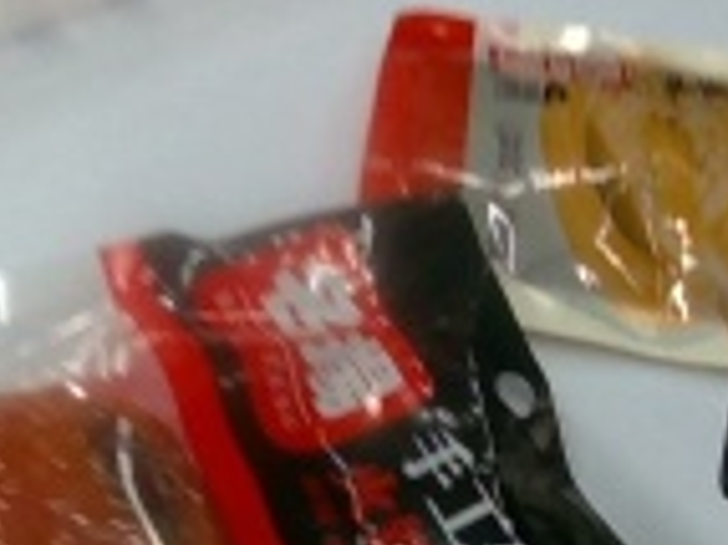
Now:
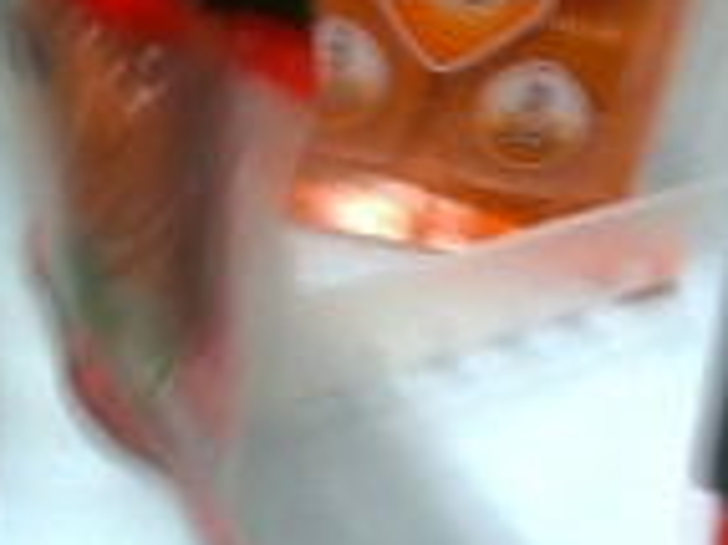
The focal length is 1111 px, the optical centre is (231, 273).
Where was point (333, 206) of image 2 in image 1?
out of view
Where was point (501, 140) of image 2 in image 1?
out of view
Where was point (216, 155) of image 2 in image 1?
moved
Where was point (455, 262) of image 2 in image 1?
out of view
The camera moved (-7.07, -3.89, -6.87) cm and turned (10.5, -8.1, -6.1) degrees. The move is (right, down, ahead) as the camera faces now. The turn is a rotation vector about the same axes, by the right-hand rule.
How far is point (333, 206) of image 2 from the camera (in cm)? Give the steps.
In image 1: out of view, so can't triangulate
Depth ≈ 40.0 cm
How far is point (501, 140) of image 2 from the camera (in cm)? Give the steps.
In image 1: out of view, so can't triangulate
Depth ≈ 37.6 cm
